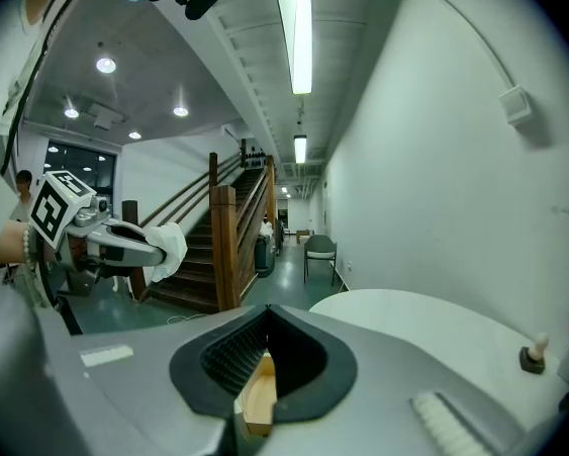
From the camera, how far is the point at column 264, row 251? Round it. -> ~93 in
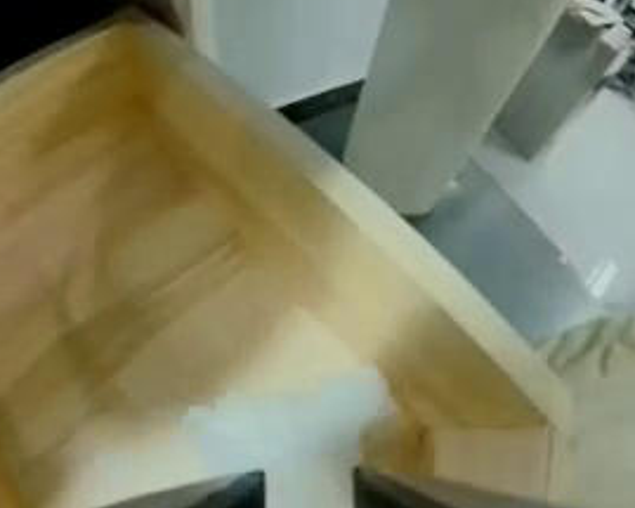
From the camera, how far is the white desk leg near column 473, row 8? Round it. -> ~19 in
